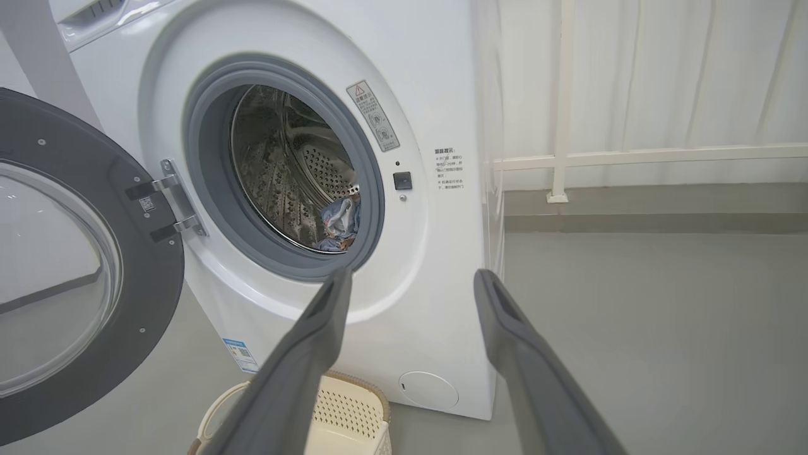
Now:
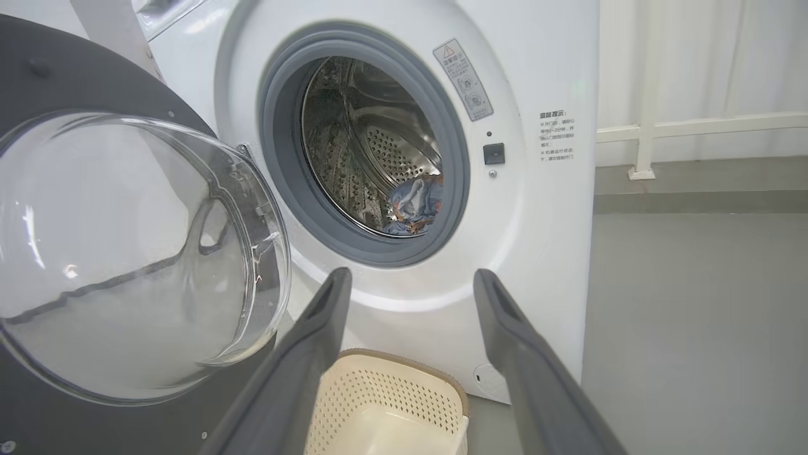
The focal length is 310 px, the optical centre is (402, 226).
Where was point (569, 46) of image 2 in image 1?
[454, 96]
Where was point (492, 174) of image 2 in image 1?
[402, 198]
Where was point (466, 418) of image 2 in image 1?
[385, 423]
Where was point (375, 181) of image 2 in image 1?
[312, 197]
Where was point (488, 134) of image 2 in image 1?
[397, 163]
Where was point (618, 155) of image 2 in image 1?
[540, 181]
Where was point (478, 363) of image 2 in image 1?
[403, 371]
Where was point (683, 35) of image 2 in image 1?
[589, 78]
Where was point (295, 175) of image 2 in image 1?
[222, 192]
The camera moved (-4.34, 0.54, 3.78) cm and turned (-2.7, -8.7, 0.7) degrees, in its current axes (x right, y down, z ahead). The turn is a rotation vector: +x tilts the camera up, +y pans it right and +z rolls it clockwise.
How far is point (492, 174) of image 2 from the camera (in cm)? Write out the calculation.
Same point in image 1: (402, 198)
Lens distortion: small
Without the rotation = (402, 198) rotated by (2.7, 8.7, -0.7) degrees = (449, 182)
Parallax in x = 449 - 492 = -43 px
Pixels from centre = 449 - 402 = 47 px
Depth = (focal length · move right - pixels from centre · move ahead) / parallax = (310 · (-4.34) - 47 · 3.78) / (-43) = (-1345.4 - 177.66) / (-43) = -1523.06 / (-43) = 35.4 cm
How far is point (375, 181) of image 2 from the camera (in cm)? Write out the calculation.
Same point in image 1: (312, 197)
Lens distortion: small
Without the rotation = (312, 197) rotated by (2.7, 8.7, -0.7) degrees = (360, 184)
Parallax in x = 360 - 375 = -15 px
Pixels from centre = 360 - 402 = -42 px
Depth = (focal length · move right - pixels from centre · move ahead) / parallax = (310 · (-4.34) - (-42) · 3.78) / (-15) = (-1345.4 - (-158.76)) / (-15) = -1186.64 / (-15) = 79.1 cm
